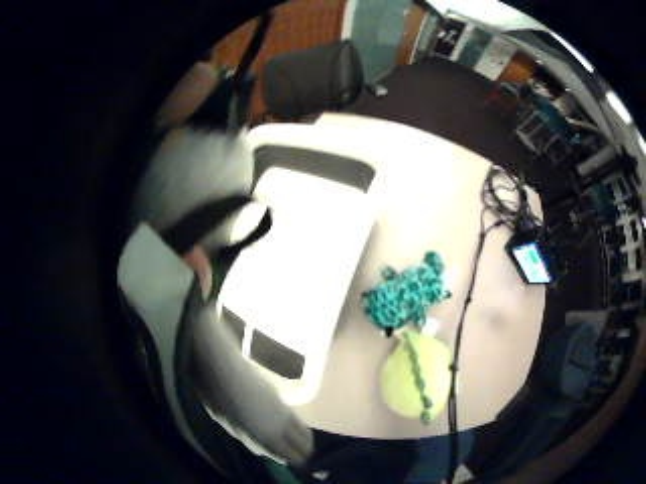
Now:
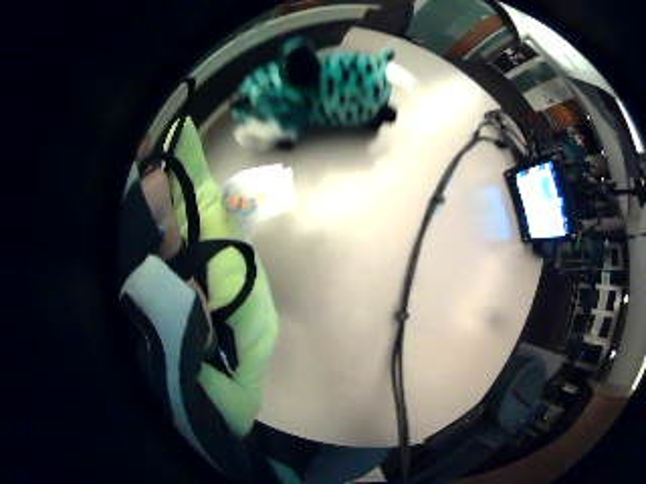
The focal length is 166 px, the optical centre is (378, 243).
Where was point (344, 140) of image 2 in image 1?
hidden
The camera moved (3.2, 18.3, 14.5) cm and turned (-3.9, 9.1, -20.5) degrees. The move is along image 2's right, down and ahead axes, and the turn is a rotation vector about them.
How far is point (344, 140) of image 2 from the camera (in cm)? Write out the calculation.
Same point in image 1: hidden, so can't triangulate
Depth: about 15.9 cm
